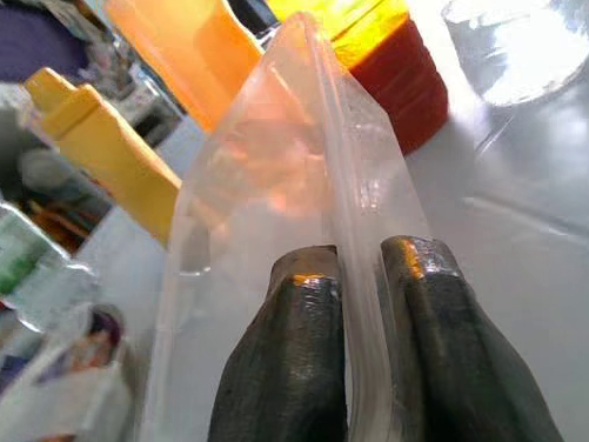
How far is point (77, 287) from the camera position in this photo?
0.411 m

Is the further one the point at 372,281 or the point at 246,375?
the point at 372,281

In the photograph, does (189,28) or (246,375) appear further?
(189,28)

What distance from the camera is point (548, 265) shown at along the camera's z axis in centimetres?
14.7

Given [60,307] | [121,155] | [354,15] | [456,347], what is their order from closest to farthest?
[456,347]
[354,15]
[121,155]
[60,307]

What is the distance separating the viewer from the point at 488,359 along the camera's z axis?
0.194 ft

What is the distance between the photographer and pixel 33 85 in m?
0.305

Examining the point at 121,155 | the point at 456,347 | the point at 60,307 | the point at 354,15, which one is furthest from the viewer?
the point at 60,307

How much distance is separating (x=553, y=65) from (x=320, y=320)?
210mm

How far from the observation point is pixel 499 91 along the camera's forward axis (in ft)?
0.751

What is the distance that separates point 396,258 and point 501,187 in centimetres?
13.0

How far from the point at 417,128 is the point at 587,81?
0.081 m

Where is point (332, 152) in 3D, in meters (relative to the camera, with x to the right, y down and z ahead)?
(0.009, -0.016, 0.110)

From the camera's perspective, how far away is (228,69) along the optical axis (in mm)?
244

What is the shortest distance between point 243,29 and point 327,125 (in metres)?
0.161

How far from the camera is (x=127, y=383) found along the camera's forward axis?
25.4 cm

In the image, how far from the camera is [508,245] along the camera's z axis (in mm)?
164

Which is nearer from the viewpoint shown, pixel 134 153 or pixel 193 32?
pixel 193 32

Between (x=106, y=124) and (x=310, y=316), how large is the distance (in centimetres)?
27.9

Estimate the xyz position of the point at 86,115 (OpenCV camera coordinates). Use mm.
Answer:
(-129, -65, 306)

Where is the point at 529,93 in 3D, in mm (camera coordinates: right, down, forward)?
(114, -62, 225)

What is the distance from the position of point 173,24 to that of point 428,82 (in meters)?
0.133

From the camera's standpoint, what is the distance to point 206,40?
242mm
